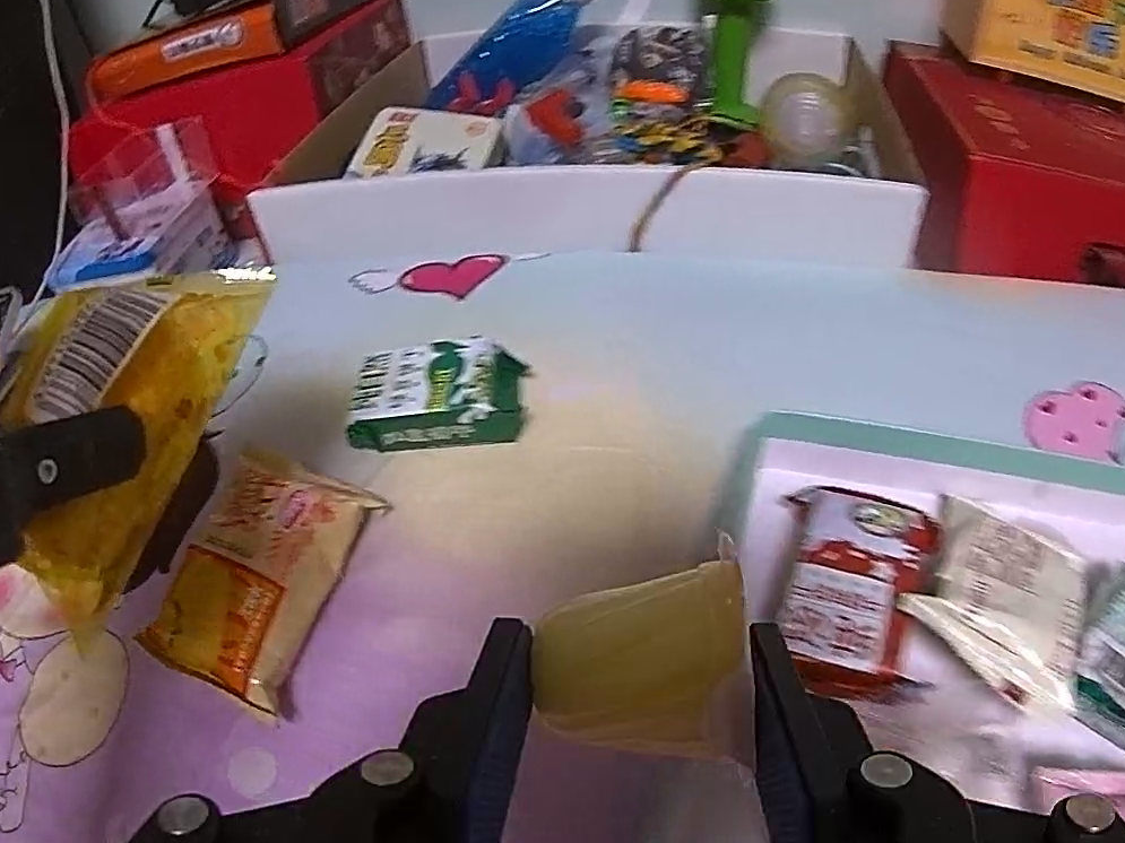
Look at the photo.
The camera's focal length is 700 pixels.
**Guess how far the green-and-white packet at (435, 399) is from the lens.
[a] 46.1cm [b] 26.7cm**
[b]

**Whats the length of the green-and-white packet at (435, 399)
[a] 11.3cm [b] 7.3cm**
[b]

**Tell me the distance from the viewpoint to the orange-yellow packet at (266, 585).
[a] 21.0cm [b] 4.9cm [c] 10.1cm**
[a]

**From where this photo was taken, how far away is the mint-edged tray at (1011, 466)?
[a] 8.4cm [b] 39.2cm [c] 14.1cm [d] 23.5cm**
[d]

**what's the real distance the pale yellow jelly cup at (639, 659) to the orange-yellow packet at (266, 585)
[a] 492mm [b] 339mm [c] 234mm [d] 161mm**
[d]

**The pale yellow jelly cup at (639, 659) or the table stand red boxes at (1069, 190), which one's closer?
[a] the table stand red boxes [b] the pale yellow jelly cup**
[b]

